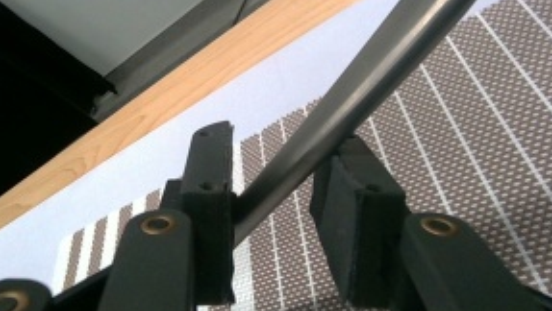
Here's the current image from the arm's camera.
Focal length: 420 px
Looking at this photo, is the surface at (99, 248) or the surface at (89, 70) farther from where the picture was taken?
the surface at (89, 70)
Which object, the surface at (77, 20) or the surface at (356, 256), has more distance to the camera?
the surface at (77, 20)
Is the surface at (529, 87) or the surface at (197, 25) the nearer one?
the surface at (529, 87)
